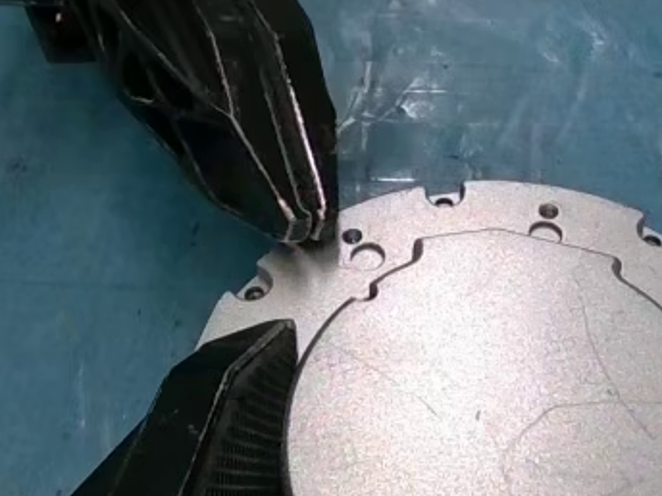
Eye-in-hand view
Does the camera see the point at x=31, y=8 from a shorter distance than the point at x=324, y=125?
[1] Yes
[2] No
[2]
Looking at this photo, what's the depth of the point at x=356, y=314?
[1] 5 cm
[2] 10 cm
[2]
I want the one farther from the camera, the point at x=599, y=454 or the point at x=72, y=2.
[1] the point at x=599, y=454
[2] the point at x=72, y=2
[2]
The point at x=584, y=272 closer than 5.5 cm to the lens?
[1] No
[2] Yes
[1]
How far does the point at x=293, y=297 lie from the point of view of this shot?
[1] 15 cm
[2] 11 cm
[2]
